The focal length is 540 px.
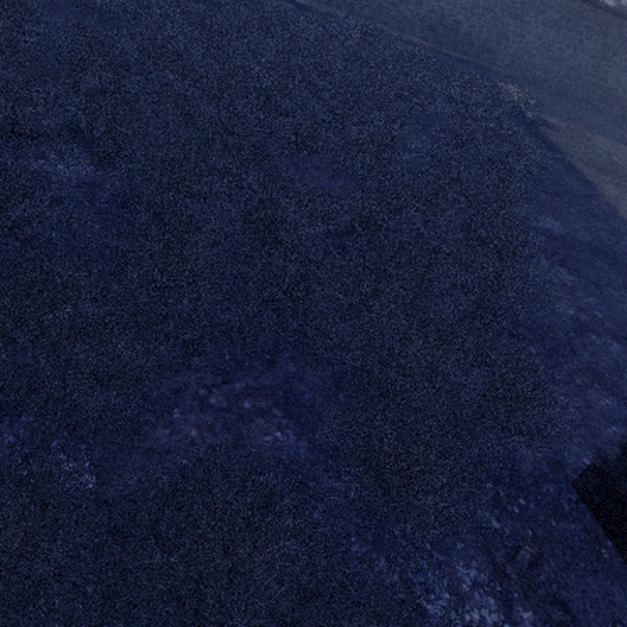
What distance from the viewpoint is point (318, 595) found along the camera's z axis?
274 centimetres

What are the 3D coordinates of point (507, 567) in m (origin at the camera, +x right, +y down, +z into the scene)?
(1.22, 1.55, 3.58)

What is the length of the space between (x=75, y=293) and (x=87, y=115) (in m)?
2.56

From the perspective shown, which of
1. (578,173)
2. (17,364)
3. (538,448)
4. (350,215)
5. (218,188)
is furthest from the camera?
(578,173)

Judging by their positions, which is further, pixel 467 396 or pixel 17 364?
pixel 467 396

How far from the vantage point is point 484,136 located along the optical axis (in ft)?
30.5

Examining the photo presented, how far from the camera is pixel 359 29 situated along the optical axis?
1237 cm

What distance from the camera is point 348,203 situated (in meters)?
5.86

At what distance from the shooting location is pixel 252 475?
3155 millimetres

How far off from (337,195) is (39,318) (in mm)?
3963

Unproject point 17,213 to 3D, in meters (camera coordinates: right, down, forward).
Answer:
(-2.18, -0.76, 4.03)

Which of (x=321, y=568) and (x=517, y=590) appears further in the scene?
(x=517, y=590)

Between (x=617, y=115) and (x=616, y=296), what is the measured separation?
13900 millimetres

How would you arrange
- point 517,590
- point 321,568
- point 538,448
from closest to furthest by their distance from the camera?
point 321,568 → point 517,590 → point 538,448

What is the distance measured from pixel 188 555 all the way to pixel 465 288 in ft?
12.7

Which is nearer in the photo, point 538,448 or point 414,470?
point 414,470

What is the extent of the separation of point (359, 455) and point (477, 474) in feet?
2.92

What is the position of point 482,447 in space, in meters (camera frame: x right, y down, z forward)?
(1.22, 0.92, 3.99)

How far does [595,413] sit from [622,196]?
7.21 m

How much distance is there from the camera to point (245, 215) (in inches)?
193

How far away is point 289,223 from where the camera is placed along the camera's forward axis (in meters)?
5.21

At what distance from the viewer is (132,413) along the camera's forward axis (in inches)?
138

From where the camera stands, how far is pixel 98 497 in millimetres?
2955
